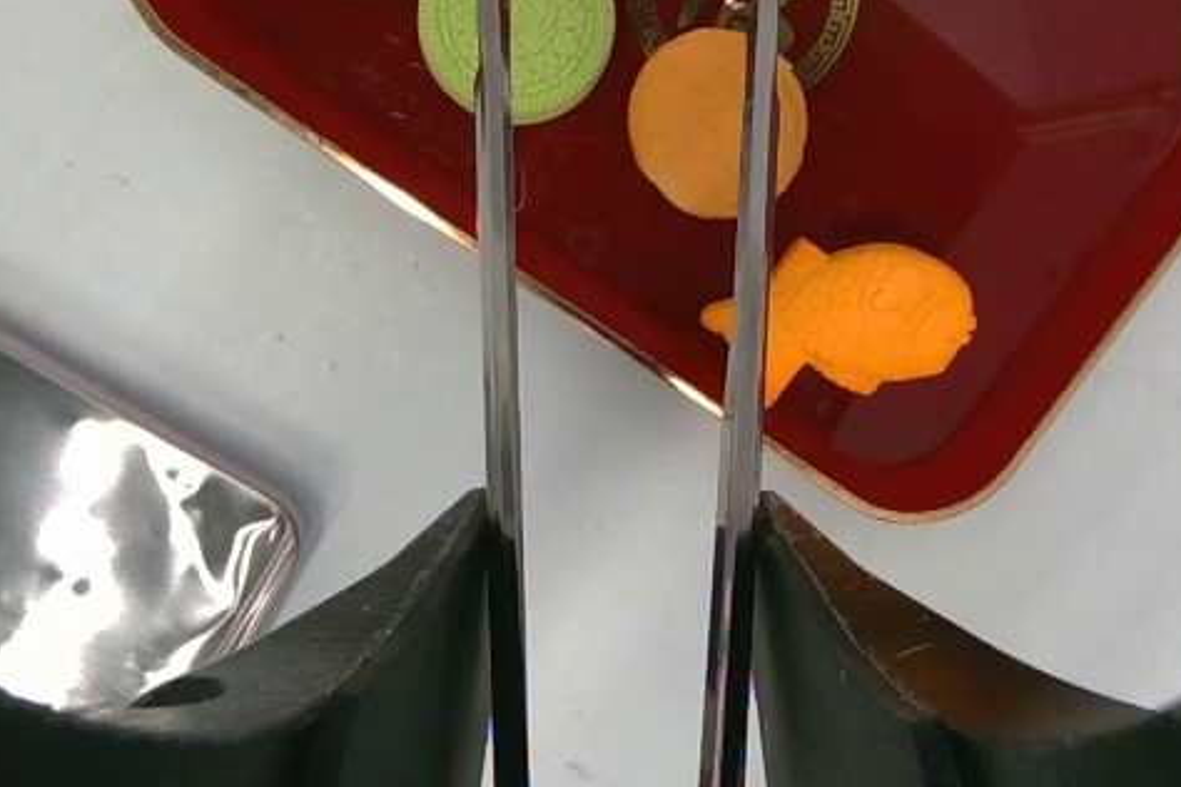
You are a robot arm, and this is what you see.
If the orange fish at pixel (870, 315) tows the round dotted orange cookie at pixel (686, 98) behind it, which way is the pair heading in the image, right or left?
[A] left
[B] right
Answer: [B] right
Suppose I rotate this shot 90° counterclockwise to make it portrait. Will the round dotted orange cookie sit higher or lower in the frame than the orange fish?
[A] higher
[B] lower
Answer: [B] lower
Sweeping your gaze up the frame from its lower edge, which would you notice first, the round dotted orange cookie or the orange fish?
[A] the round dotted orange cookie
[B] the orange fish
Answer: [B] the orange fish
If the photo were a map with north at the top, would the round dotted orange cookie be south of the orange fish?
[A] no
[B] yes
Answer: [A] no
